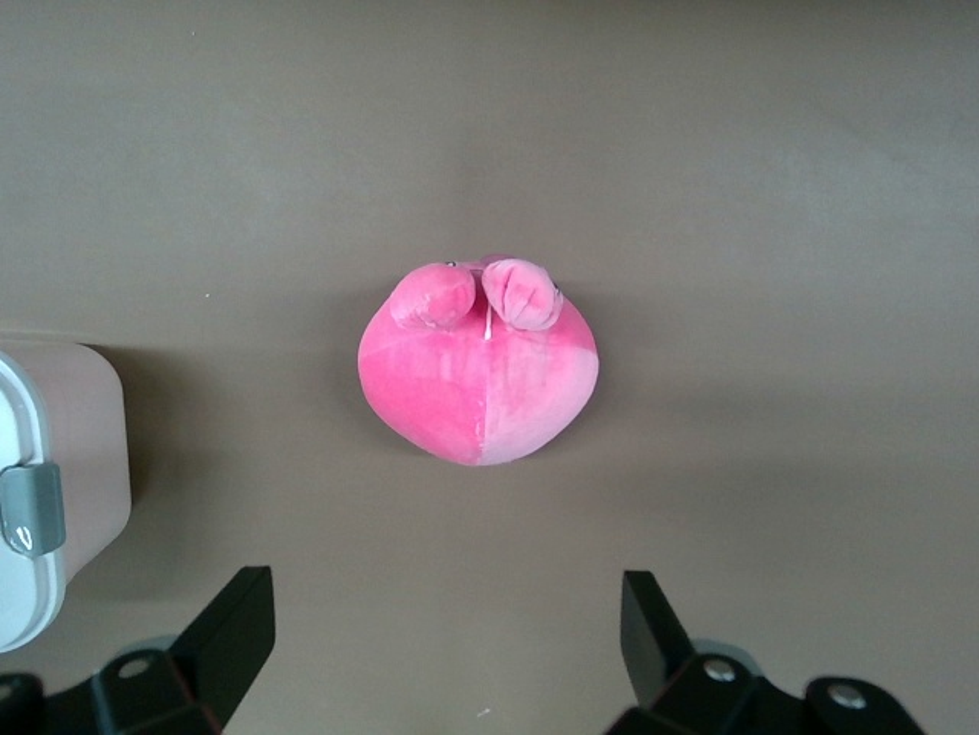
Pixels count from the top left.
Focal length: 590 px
Question: camera view, up or down, to get the fingers pointed at the plush at (x=478, y=359)
Answer in a sentence.
Answer: I'd say up.

Question: How far in front of the tool tip does the grey clip at (x=32, y=504) sit along the tool axis, ignoring sideways offset? Give it in cm. Tell me briefly.
Answer: Still 24.2 cm.

Question: Would the gripper still be short of the plush at (x=478, y=359) after advancing 20 cm in the direction it points? (yes/no)
Answer: yes

